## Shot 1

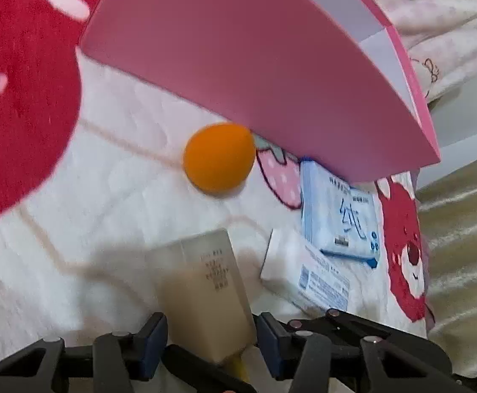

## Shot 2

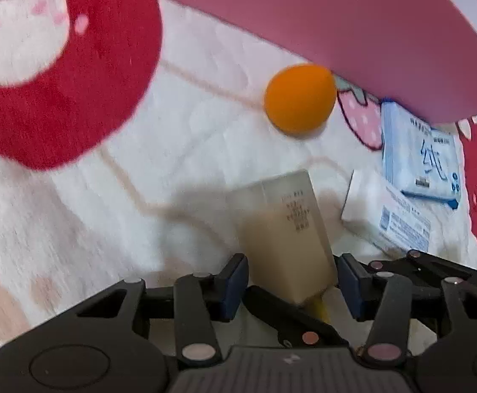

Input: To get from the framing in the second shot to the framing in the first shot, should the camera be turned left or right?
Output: right
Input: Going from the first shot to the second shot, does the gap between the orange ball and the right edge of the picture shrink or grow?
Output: shrink
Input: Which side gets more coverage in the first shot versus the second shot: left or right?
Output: right
